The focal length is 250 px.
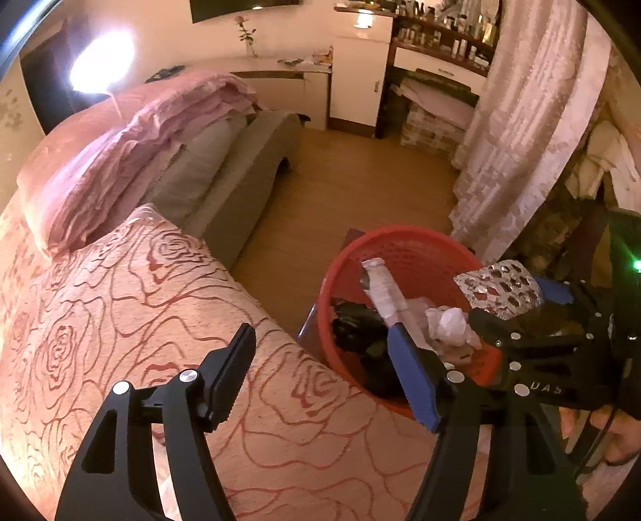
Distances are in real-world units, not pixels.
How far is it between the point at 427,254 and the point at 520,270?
0.393 feet

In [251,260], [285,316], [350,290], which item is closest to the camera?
[350,290]

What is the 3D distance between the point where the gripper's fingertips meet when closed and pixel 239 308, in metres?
0.075

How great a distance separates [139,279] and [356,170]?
44.61 inches

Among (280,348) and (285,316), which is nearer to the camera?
(280,348)

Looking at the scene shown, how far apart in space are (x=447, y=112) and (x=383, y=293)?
1.315 metres

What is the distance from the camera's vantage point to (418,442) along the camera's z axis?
12.4 cm

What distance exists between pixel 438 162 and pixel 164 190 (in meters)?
1.348

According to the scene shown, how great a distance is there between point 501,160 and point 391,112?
946 millimetres

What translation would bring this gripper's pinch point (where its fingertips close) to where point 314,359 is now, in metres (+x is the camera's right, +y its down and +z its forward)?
(-0.004, 0.029, 0.032)

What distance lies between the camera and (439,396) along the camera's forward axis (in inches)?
2.61

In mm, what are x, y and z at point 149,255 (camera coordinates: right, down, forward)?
(-159, -11, 192)

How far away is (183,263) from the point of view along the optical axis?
19.3cm

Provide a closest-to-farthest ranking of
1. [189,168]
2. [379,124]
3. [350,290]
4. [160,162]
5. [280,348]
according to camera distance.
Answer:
[280,348] → [350,290] → [160,162] → [189,168] → [379,124]

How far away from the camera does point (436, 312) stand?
9.66 inches

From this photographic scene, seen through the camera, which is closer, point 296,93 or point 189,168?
point 189,168

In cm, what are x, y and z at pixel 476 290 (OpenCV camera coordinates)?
(12.5, 1.9, 16.9)

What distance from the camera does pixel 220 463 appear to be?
0.373 feet

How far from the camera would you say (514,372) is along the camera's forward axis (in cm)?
8.9

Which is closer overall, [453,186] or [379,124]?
[453,186]

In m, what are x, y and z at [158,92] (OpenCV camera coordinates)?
(-0.604, -0.650, 0.597)

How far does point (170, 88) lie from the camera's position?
0.524 meters

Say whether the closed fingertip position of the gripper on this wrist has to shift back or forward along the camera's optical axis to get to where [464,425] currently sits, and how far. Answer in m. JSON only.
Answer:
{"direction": "back", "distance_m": 0.081}

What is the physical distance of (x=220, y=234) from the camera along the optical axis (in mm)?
722

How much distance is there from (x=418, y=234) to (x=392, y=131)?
1.392 m

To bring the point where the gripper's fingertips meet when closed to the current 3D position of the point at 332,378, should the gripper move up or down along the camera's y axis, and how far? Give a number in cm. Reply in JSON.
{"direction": "down", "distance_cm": 3.8}

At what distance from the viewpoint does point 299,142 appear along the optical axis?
42.20 inches
